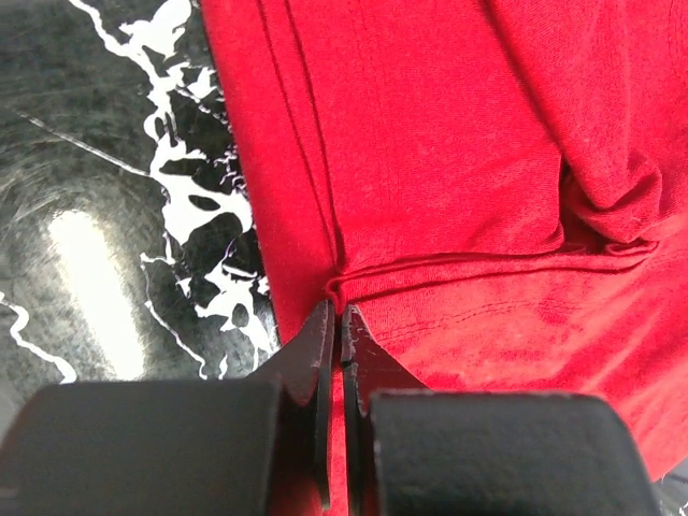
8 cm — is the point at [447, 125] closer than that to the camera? No.
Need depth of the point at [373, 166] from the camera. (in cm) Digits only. 14.1
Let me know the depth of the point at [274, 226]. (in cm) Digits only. 14.0
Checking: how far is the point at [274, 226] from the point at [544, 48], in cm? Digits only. 10.9
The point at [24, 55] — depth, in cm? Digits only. 10.7
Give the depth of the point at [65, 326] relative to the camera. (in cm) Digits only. 13.3
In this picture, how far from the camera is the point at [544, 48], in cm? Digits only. 14.0
